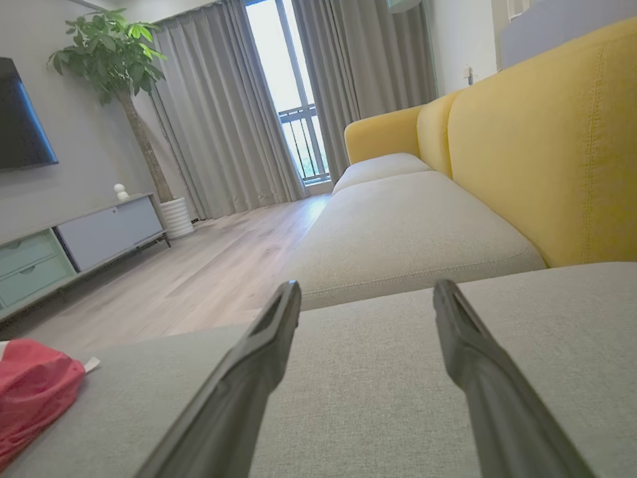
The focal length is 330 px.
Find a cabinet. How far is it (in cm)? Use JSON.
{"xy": [68, 245], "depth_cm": 196.9}
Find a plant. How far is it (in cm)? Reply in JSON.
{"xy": [108, 57], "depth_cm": 252.7}
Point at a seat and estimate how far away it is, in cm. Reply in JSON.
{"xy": [369, 398], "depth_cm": 28.6}
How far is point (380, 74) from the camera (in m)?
3.266
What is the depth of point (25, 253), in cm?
175.2
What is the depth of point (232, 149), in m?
3.606
